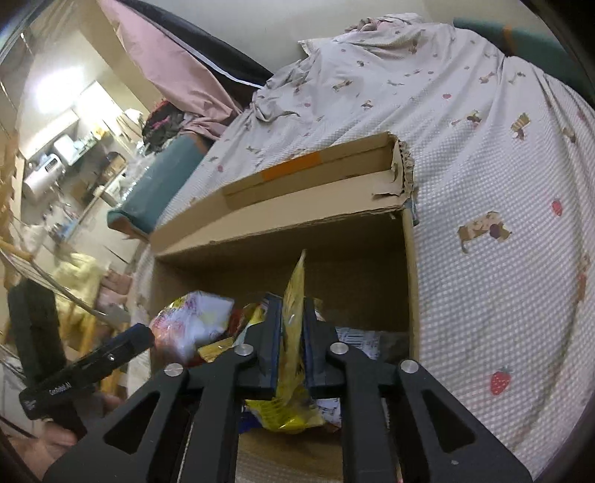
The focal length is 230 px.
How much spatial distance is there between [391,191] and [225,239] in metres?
0.137

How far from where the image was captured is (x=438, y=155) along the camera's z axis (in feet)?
0.959

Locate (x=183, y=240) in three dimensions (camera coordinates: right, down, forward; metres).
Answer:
(-0.134, -0.008, 0.273)

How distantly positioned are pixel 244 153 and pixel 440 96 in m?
0.602

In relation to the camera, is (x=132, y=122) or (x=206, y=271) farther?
(x=132, y=122)

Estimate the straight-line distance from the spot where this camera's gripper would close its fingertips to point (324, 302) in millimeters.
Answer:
113

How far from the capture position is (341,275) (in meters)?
0.233

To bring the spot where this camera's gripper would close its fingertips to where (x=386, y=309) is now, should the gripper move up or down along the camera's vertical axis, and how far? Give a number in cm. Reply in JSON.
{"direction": "down", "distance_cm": 2.3}

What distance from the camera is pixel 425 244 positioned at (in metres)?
0.244

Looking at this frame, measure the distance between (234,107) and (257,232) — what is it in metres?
1.053

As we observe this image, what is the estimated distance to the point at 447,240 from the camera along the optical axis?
0.745 feet

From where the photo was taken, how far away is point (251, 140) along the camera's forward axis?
764 millimetres

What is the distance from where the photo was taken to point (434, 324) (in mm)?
190

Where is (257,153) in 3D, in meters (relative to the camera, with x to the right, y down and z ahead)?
(-0.101, -0.303, 0.696)

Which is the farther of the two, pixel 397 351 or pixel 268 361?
pixel 397 351

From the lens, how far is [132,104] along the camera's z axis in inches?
82.97

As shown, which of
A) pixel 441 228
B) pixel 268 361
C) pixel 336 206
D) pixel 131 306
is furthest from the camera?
pixel 131 306

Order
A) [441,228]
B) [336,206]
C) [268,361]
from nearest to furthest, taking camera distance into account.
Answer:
1. [268,361]
2. [336,206]
3. [441,228]

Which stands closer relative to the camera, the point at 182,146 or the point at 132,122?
the point at 182,146

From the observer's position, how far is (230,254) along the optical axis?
0.225m

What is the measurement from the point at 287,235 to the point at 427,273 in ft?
0.563

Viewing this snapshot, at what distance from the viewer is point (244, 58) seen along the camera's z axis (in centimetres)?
92.0

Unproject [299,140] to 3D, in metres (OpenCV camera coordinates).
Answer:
(0.029, -0.283, 0.566)

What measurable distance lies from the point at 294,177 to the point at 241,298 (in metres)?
0.189

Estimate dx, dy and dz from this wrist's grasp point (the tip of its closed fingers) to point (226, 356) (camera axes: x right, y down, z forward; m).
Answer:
(-0.024, 0.004, -0.054)

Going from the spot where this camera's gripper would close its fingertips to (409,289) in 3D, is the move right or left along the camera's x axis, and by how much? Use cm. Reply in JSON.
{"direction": "right", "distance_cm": 6.5}

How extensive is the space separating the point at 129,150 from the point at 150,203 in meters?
2.762
